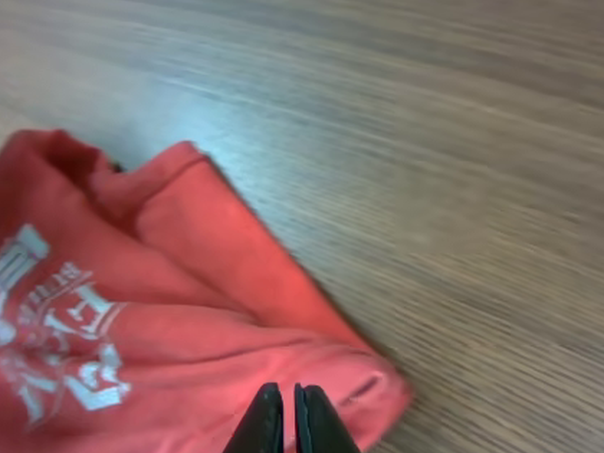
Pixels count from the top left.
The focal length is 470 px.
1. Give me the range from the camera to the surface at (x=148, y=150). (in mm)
267 millimeters from the camera.
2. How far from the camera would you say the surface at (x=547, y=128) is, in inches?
Roughly 8.1 inches.
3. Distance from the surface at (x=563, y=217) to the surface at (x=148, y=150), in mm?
About 213 millimeters apart.
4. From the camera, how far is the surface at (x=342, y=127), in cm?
23.5 centimeters.
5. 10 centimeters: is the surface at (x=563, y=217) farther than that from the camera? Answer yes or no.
Yes
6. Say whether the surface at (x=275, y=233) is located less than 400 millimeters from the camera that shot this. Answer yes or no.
Yes
